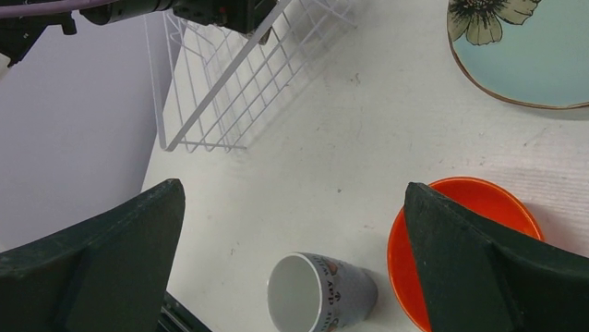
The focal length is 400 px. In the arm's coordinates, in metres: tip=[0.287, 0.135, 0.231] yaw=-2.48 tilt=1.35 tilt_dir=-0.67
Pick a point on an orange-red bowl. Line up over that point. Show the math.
Orange-red bowl: pixel (472, 191)
Going straight down, the gripper lands at: (518, 241)
Error right in the image ≈ -0.008 m
Error up in the image ≈ 0.030 m
Image right, in the arm's axes = (cos(yaw), sin(yaw)) = (cos(-2.48), sin(-2.48)) = (-0.789, -0.614)
Image up, in the arm's axes = (-sin(yaw), cos(yaw)) = (0.614, -0.789)
Move = error right × image right + error up × image up = -0.008 × (-0.789, -0.614) + 0.030 × (0.614, -0.789) = (0.025, -0.019) m
Target = tip + move = (0.287, 0.135) + (0.025, -0.019) = (0.312, 0.116) m
Distance to move = √(0.025² + (-0.019)²) = 0.031 m
Lined up before the move (within 0.02 m)? 0.031 ≥ 0.02, so no
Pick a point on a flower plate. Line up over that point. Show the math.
Flower plate: pixel (572, 2)
Going straight down, the gripper lands at: (518, 241)
Error right in the image ≈ 0.076 m
Error up in the image ≈ 0.170 m
Image right, in the arm's axes = (cos(yaw), sin(yaw)) = (cos(-2.48), sin(-2.48)) = (-0.789, -0.614)
Image up, in the arm's axes = (-sin(yaw), cos(yaw)) = (0.614, -0.789)
Move = error right × image right + error up × image up = 0.076 × (-0.789, -0.614) + 0.170 × (0.614, -0.789) = (0.044, -0.181) m
Target = tip + move = (0.287, 0.135) + (0.044, -0.181) = (0.331, -0.046) m
Distance to move = √(0.044² + (-0.181)²) = 0.186 m
Lined up before the move (within 0.02 m)? 0.186 ≥ 0.02, so no
